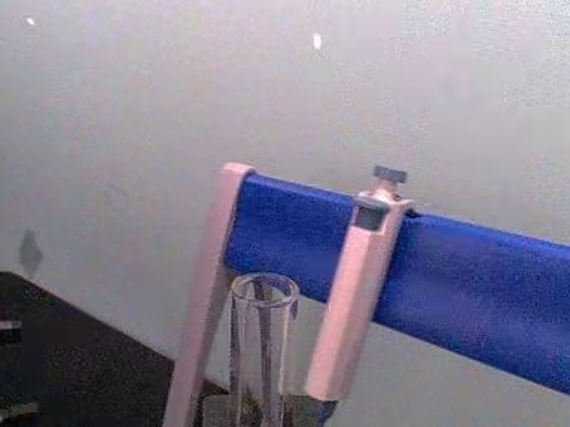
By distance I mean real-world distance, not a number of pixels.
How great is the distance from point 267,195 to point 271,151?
0.452 ft

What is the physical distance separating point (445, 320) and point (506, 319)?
0.103ft

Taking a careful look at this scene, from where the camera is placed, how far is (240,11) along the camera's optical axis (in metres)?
0.52

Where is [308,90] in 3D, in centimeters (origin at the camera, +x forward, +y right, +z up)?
(49.7, 1.9, 10.3)

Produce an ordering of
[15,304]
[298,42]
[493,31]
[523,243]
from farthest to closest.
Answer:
1. [15,304]
2. [298,42]
3. [493,31]
4. [523,243]

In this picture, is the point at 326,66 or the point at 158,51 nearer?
the point at 326,66

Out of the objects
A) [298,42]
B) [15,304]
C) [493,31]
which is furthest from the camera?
[15,304]

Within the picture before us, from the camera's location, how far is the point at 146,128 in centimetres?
63.4

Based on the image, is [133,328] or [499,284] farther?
[133,328]

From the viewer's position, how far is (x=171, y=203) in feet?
2.08

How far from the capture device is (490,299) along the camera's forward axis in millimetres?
311

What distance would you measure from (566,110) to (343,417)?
1.051ft

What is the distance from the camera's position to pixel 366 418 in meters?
0.52

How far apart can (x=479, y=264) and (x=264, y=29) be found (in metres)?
0.29

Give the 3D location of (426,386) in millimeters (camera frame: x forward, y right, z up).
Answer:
(482, 114, -140)

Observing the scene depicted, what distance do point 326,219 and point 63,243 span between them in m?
0.53

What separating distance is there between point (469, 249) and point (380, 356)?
21.1 cm

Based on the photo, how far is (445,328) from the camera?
32.3cm

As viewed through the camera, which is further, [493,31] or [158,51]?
[158,51]

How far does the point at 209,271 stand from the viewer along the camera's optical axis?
0.42 m

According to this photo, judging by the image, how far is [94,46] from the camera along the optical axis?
2.156ft

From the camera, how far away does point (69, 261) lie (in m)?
0.78

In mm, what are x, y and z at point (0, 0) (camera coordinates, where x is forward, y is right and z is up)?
(755, -379, 285)
